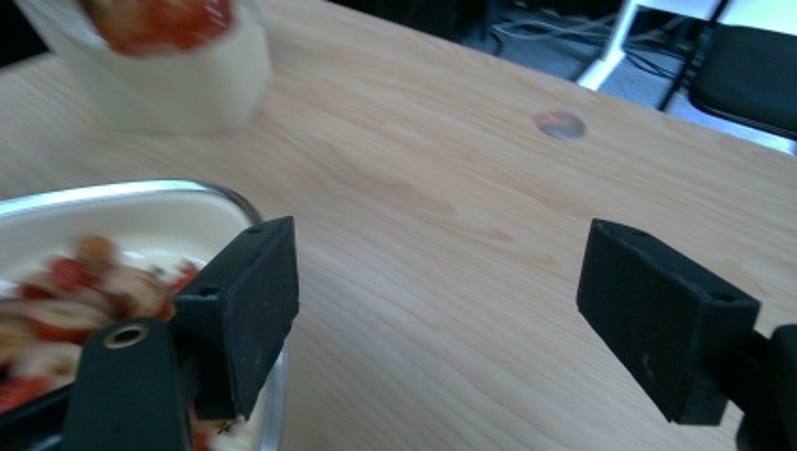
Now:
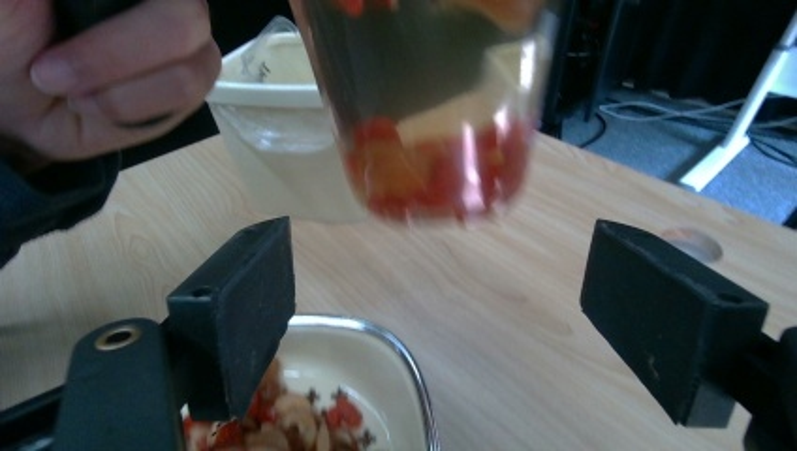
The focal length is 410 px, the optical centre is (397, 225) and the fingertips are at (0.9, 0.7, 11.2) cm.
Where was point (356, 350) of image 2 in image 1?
[197, 217]
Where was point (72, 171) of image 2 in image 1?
out of view
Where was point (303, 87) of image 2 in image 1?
out of view
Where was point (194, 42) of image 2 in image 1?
out of view
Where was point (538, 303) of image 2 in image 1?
[422, 188]
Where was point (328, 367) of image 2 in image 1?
[170, 242]
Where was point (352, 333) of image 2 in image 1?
[188, 195]
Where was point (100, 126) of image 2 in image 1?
out of view
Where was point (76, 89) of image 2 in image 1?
out of view
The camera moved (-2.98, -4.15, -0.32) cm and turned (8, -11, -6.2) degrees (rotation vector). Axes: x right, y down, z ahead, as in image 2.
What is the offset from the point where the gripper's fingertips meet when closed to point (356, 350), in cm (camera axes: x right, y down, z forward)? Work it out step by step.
Match in image 1: (197, 217)
Lens distortion: small
Without the rotation = (197, 217) rotated by (-8, 11, 6.2) degrees = (285, 257)
Disparity in y = 257 - 350 = -93 px
Pixels from centre = 257 - 225 = 32 px
Depth = (focal length * move down - pixels from centre * move ahead) / disparity = (410 * (-4.15) - 32 * (-0.32)) / (-93) = (-1701.5 - (-10.24)) / (-93) = -1691.26 / (-93) = 18.2 cm
Right of the camera = (x - centre x) * depth / focal length = (356 - 397) * 18.2 / 410 = -1.8 cm
Down from the camera = (y - centre y) * depth / focal length = (350 - 225) * 18.2 / 410 = 5.5 cm
Offset = (right, down, depth) - fingertips = (-1.8, 5.5, 18.2) - (0.9, 0.7, 11.2) = (-2.7, 4.8, 7.0) cm
Would the fingertips close on that exact spot? no
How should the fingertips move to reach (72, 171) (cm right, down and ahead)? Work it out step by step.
Match in image 1: out of view, so can't triangulate
Estimated depth ~ 18.5 cm
Right of the camera ~ -14.9 cm
Down from the camera ~ -2.4 cm
Offset = (right, down, depth) - fingertips = (-14.9, -2.4, 18.5) - (0.9, 0.7, 11.2) = (-15.8, -3.1, 7.3) cm
Would the fingertips close on that exact spot? no
